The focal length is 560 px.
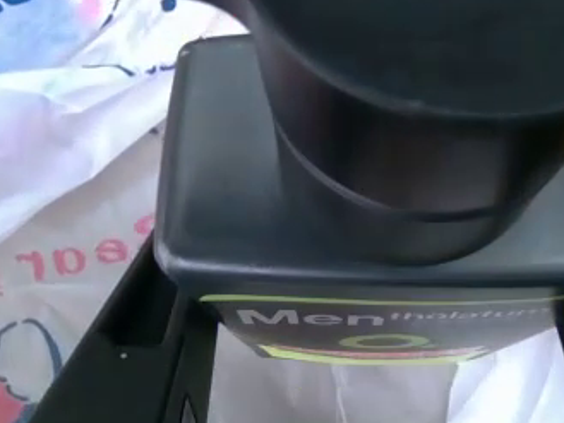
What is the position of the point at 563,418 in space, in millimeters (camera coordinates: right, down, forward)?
(91, 67, 175)

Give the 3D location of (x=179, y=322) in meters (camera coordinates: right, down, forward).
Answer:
(-0.016, 0.017, 0.087)

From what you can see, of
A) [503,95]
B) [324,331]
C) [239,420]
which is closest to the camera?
[503,95]

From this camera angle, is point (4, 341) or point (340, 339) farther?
point (4, 341)

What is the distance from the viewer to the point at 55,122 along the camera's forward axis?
20.4cm

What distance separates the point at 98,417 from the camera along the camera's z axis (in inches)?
2.92

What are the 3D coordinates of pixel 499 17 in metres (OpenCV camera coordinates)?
(0.017, -0.015, 0.043)

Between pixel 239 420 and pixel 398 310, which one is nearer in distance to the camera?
pixel 398 310

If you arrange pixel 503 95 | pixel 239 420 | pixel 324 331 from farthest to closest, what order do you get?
1. pixel 239 420
2. pixel 324 331
3. pixel 503 95

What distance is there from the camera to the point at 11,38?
18.5 centimetres

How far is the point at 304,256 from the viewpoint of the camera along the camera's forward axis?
3.01 inches

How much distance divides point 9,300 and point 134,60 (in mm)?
93

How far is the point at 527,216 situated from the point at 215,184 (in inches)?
1.74

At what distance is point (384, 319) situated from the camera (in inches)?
3.69

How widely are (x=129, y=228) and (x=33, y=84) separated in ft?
0.191

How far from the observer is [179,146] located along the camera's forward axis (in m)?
0.083

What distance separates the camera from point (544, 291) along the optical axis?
79mm

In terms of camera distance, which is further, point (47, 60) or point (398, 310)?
point (47, 60)

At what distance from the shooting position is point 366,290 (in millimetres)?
80

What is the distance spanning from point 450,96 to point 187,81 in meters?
0.053

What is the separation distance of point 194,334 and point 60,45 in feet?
0.467

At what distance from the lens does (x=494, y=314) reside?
0.090 metres
